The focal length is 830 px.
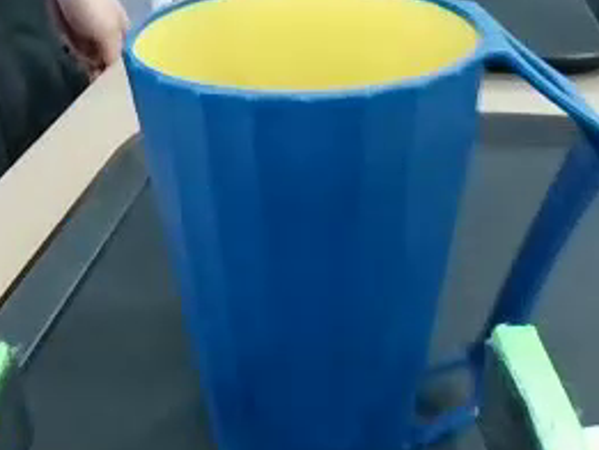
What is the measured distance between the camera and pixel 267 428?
0.651ft

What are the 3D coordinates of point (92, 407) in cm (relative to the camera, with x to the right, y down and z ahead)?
(-6.1, 5.6, 24.1)

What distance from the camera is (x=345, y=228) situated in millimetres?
162

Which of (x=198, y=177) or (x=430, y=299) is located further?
(x=430, y=299)

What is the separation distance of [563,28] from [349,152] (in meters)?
0.420

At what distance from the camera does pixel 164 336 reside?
270 millimetres

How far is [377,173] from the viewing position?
15.6 centimetres

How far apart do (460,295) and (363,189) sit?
0.138m

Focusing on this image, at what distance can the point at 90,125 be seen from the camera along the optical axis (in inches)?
16.44

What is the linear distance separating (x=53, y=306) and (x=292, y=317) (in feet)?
0.448

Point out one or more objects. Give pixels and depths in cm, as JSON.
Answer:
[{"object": "blue mug", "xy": [317, 226], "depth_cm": 16.0}]

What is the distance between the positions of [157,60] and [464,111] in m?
0.069

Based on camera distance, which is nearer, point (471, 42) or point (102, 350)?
point (471, 42)

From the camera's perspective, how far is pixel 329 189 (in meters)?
0.155

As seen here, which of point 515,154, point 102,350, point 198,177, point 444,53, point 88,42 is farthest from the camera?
point 88,42

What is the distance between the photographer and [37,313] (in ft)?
0.907

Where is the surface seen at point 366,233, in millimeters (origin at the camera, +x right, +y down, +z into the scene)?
(13, 2, 163)

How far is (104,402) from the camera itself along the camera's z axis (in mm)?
243
